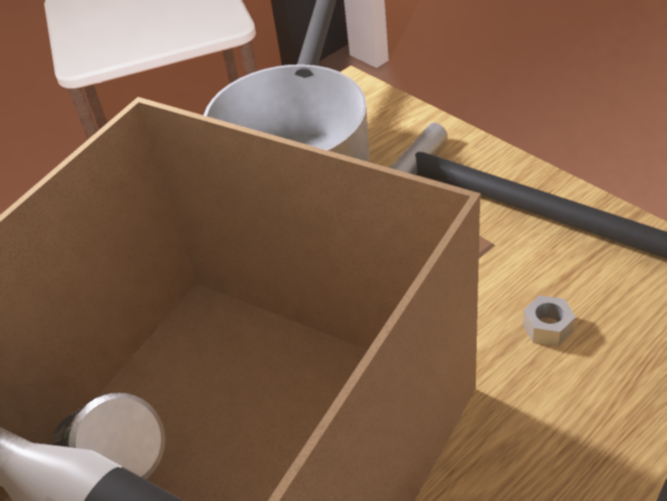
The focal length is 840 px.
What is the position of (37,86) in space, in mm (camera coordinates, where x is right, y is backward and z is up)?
(-924, -2631, 511)

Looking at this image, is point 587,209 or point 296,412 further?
point 587,209

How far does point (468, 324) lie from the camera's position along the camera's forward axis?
63.5 centimetres

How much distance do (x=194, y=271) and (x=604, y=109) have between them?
171.0cm

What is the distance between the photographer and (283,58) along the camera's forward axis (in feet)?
8.26

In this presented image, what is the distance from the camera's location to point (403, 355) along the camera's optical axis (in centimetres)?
52.3

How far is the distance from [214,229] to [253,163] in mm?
113

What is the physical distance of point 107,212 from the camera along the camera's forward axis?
0.69m

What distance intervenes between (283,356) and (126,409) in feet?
0.65

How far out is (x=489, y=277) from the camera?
0.81 meters

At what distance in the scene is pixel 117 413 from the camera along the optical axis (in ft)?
1.92

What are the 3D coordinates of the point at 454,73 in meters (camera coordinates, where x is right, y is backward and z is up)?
(0.351, -2.444, 0.513)

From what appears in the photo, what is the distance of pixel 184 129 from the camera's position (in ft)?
2.22

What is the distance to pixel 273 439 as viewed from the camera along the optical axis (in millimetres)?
700

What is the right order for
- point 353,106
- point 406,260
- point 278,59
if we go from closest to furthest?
point 406,260 → point 353,106 → point 278,59

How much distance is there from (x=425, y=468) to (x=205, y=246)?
0.942 ft

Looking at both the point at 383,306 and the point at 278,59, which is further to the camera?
the point at 278,59
